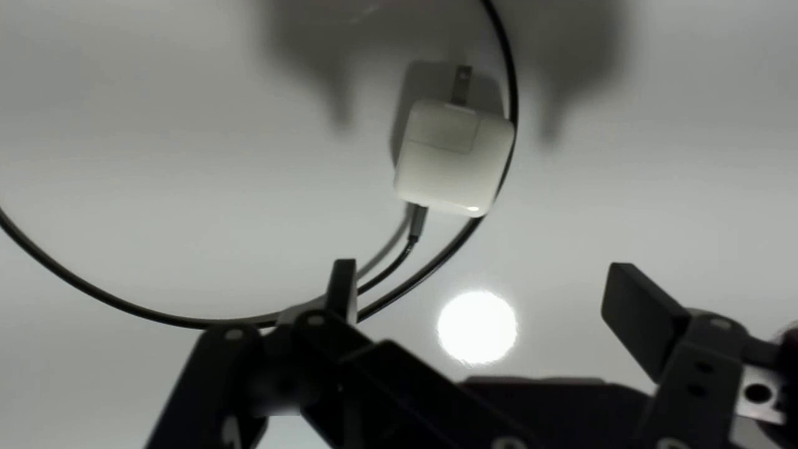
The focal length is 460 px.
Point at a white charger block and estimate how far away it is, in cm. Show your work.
Position in the image: (458, 138)
Endpoints: (440, 210), (466, 108)
Size in the image = √((466 − 440)² + (210 − 108)²) = 105 px
Physical size ≈ 4.5 cm
Depth = focal length × physical size / size in the image = 460 × 4.5 / 105 = 19.7 cm
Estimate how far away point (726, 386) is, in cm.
8.6
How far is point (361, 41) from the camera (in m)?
0.213
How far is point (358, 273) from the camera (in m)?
0.250
